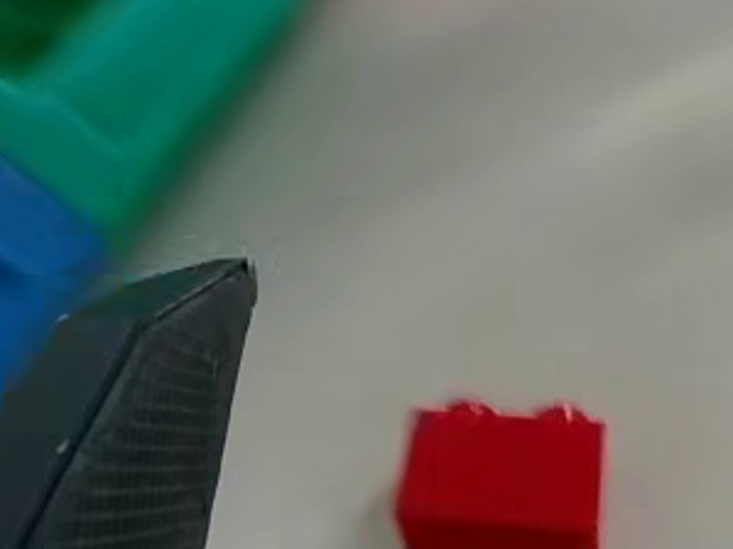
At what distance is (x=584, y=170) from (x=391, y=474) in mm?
79

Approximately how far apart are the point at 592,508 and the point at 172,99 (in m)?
0.120

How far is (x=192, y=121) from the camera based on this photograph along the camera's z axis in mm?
210

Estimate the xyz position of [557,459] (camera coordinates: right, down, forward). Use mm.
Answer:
(30, 29, 149)

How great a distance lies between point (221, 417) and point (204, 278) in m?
0.014

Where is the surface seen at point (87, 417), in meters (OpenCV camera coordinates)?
(-0.019, 0.010, 0.069)

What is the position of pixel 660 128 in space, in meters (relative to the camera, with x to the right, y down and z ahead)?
(0.064, -0.032, 0.205)

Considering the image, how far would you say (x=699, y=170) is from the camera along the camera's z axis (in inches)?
7.64

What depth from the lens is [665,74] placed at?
0.712ft

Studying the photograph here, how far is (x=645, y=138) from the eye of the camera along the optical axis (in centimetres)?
20.4

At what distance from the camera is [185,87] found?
20.9cm

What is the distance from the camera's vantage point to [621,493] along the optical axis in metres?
0.150

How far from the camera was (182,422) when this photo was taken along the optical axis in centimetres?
8.4

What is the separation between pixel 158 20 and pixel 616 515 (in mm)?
137

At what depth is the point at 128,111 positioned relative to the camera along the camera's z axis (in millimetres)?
199

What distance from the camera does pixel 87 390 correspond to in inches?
2.83

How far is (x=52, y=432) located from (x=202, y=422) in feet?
0.072
